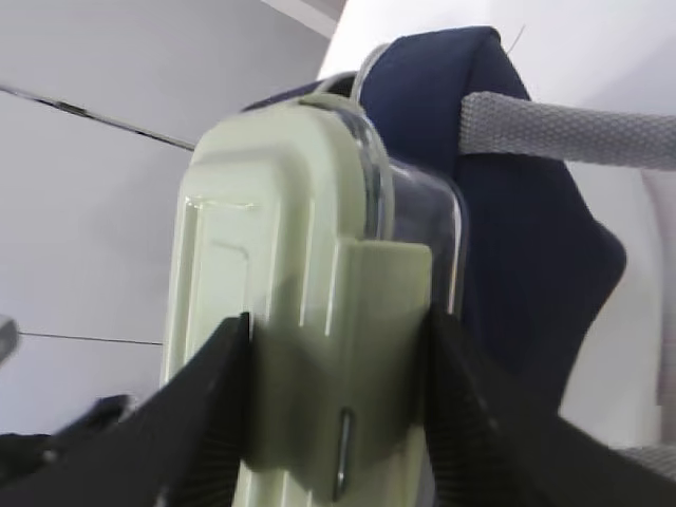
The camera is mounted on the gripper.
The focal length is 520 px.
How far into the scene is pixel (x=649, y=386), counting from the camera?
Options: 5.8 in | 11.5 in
11.5 in
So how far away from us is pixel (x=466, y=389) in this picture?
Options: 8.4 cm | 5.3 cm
8.4 cm
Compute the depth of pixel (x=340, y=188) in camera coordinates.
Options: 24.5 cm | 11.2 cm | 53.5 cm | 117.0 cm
11.2 cm
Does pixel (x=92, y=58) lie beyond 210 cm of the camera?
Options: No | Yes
No
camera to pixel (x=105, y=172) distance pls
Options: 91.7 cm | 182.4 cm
91.7 cm
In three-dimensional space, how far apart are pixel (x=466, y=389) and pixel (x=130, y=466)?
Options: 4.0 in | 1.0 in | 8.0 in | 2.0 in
2.0 in
